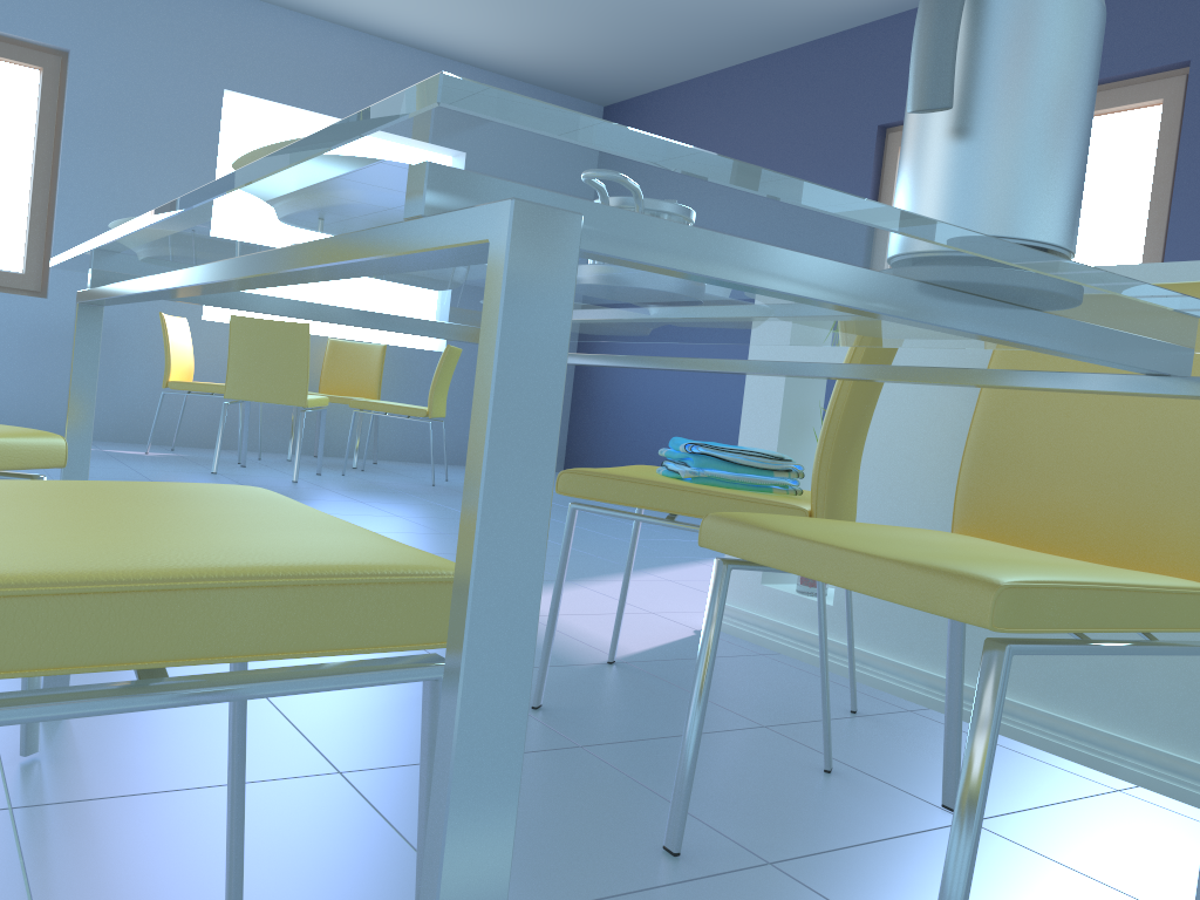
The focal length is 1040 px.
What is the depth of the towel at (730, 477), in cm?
169.8
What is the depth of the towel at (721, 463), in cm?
169.9
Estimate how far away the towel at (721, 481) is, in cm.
170.3
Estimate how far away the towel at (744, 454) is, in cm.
169.5
